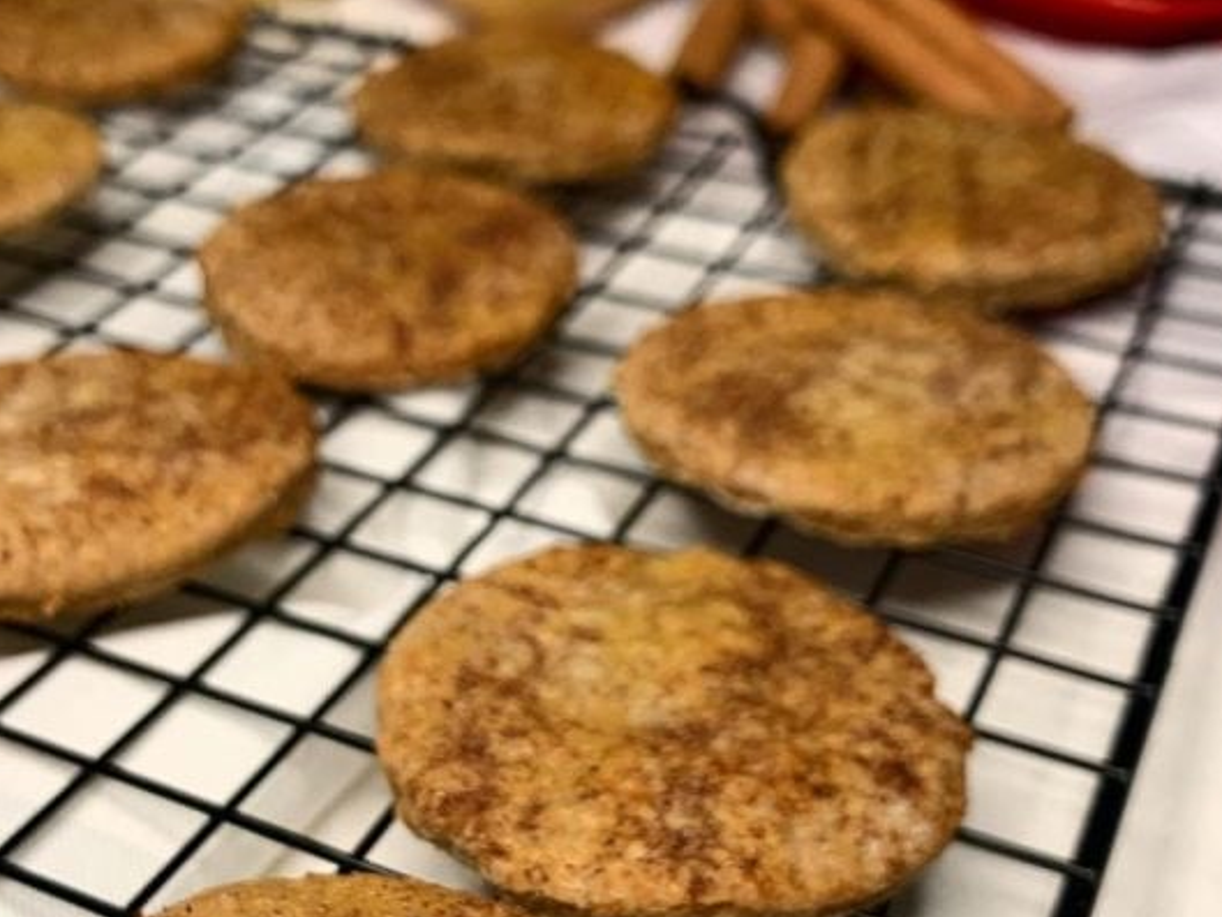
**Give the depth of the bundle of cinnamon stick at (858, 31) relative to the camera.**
22.0 inches from the camera.

